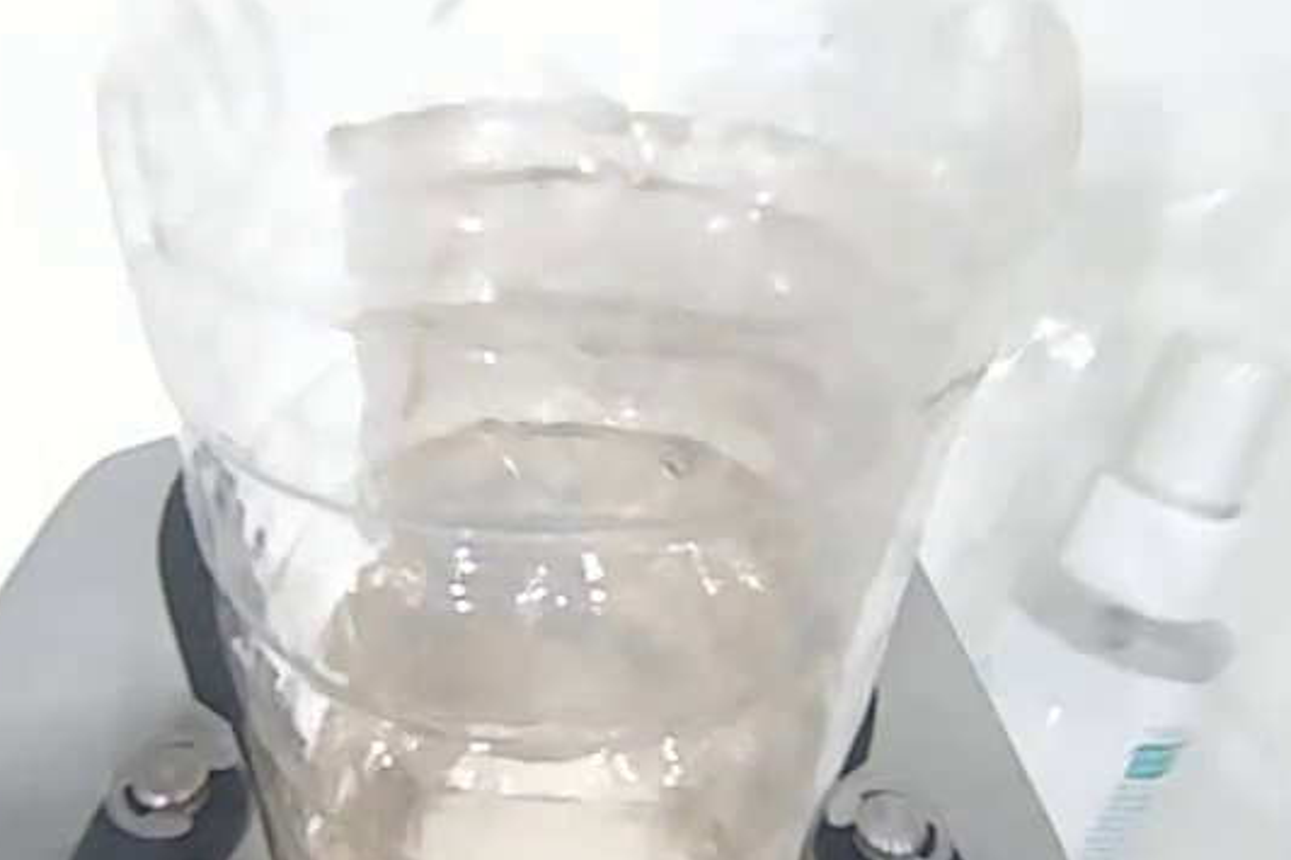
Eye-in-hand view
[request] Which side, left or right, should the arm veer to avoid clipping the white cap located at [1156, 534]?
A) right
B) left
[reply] B)
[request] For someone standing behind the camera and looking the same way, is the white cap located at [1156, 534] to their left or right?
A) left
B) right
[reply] B)
